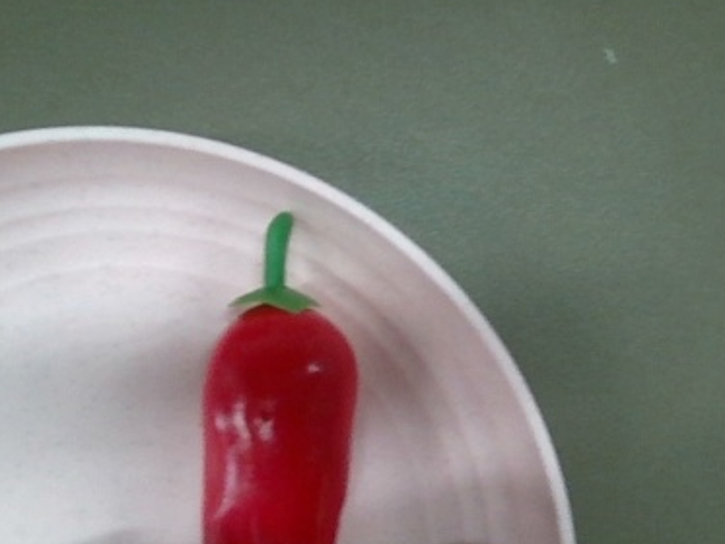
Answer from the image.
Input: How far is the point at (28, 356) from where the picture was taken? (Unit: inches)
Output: 6.4 inches
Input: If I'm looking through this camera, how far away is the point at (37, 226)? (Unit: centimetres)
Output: 16.1 centimetres
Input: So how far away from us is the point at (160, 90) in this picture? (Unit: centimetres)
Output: 18.1 centimetres
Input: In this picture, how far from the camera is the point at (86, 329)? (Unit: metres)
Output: 0.165 metres
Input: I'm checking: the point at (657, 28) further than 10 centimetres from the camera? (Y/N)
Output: Y
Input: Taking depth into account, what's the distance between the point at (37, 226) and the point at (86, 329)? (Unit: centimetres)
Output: 2.5 centimetres
